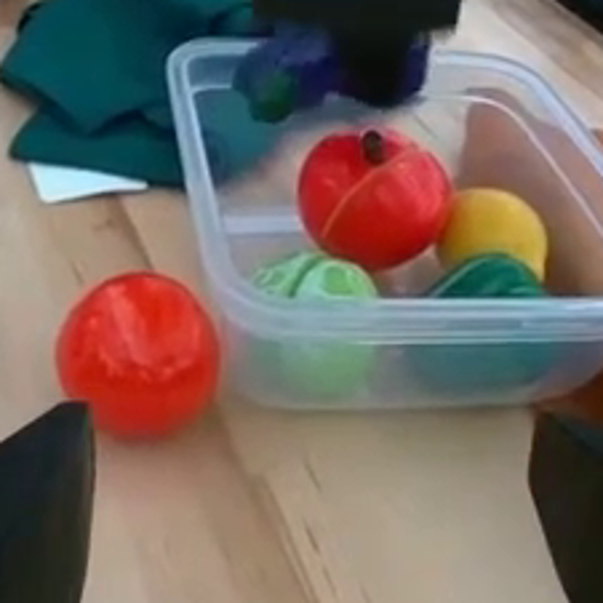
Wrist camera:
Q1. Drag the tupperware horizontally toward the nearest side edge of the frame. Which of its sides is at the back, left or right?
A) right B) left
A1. B) left

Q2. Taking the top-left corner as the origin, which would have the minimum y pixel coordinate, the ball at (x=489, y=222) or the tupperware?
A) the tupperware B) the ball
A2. B) the ball

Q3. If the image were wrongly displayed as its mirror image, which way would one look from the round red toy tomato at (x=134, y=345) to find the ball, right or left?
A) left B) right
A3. A) left

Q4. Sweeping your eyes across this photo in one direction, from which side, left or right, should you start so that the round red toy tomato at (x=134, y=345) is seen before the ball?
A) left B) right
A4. A) left

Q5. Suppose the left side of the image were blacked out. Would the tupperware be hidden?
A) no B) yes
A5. A) no

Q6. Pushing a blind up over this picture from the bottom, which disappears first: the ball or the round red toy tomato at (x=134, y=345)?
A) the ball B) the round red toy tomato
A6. B) the round red toy tomato

